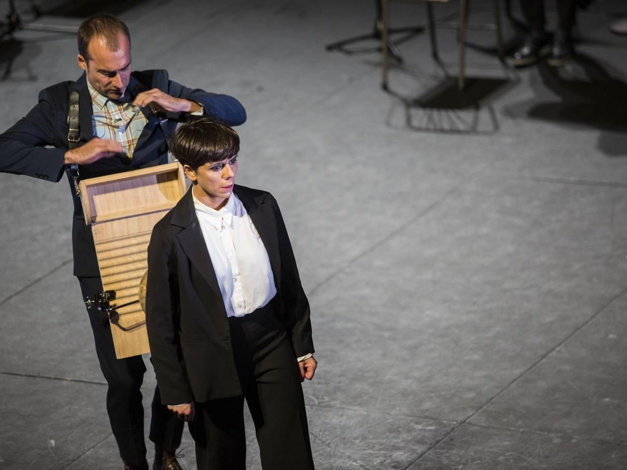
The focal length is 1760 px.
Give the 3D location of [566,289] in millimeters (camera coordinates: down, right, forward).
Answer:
(321, 1484, 10317)

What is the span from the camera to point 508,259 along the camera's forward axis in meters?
11.0

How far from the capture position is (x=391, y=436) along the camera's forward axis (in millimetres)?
8212

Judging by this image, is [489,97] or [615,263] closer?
[615,263]

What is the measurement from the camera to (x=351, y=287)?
10758 mm

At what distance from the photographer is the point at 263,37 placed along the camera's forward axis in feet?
61.2

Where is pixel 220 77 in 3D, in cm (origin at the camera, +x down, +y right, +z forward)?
(-152, -90, 1694)

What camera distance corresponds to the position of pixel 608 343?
30.5 ft

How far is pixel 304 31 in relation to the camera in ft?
61.5

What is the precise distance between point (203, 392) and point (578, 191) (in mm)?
6833

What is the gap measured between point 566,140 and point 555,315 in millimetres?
4157

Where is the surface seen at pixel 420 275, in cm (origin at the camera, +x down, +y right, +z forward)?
(25, 66, 1086)

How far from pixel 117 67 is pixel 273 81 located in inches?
399

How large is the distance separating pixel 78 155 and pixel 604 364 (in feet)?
12.0

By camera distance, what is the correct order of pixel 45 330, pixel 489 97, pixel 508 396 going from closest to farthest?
pixel 508 396 < pixel 45 330 < pixel 489 97

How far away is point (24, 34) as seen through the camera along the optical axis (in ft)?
66.3

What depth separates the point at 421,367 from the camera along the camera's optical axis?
9220mm

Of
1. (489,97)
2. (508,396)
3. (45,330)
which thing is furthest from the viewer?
(489,97)

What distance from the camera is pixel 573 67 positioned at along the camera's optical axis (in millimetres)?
16225

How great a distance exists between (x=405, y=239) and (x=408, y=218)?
0.49 meters

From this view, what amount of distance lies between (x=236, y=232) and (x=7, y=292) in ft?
18.9

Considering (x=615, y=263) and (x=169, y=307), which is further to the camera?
(x=615, y=263)

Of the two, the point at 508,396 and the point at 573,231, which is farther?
the point at 573,231
